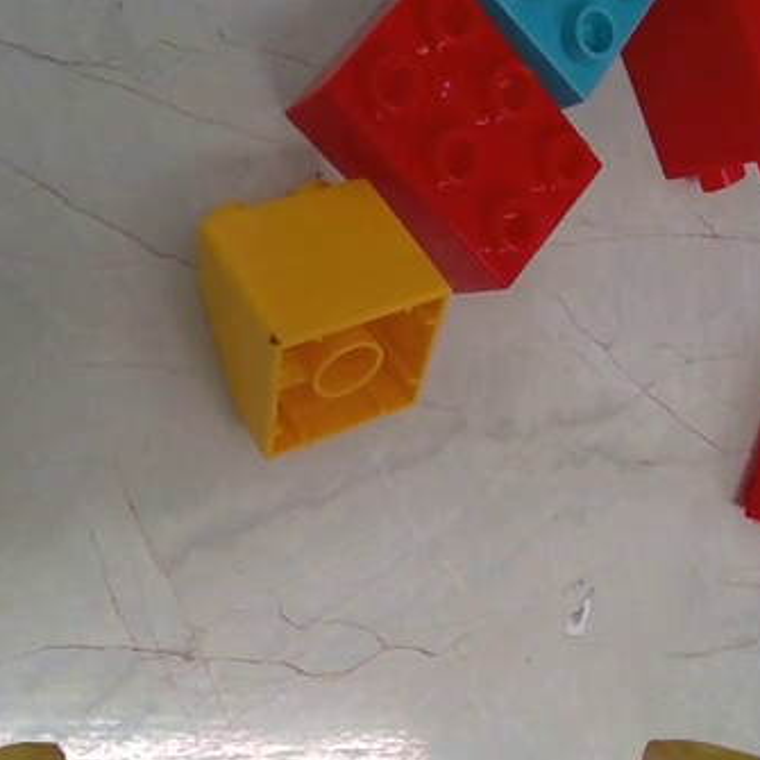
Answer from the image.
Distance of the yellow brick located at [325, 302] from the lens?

13.6 centimeters

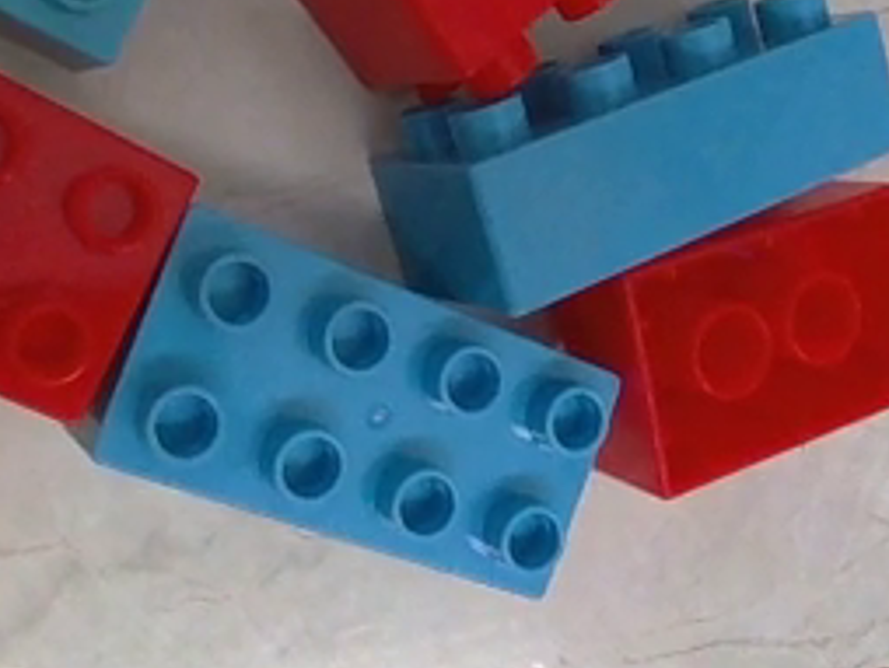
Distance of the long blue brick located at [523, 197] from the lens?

16.2 centimeters

